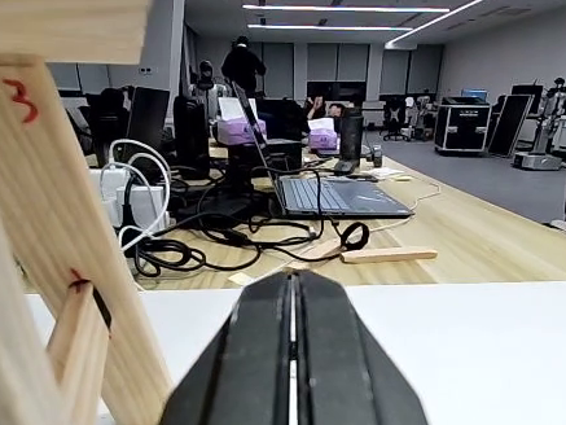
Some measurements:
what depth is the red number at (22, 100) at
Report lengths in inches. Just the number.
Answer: 6.0
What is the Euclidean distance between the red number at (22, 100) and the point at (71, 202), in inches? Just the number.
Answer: 1.6
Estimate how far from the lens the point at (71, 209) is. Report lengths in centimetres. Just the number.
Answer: 16.8
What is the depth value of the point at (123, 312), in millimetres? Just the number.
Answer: 195
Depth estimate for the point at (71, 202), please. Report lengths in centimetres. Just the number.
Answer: 16.8
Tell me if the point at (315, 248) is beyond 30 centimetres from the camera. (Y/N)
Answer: Y
